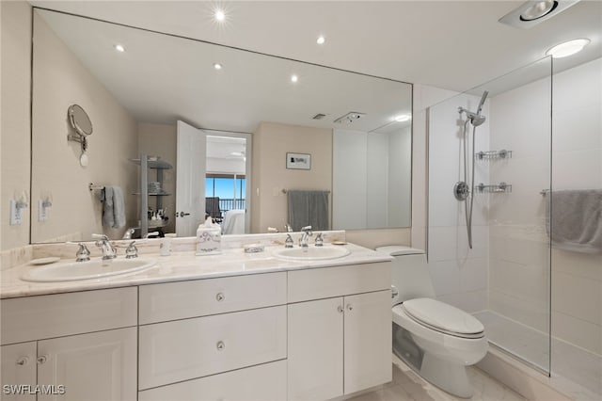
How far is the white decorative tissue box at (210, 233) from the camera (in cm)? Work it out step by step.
Edges: (208, 216), (208, 254)
True size: about 23.7 cm
Apparent size = 254 - 216 = 38 px
Focal length: about 240 px
Depth = focal length * true size / apparent size = 240 * 23.7 / 38 = 149.7 cm
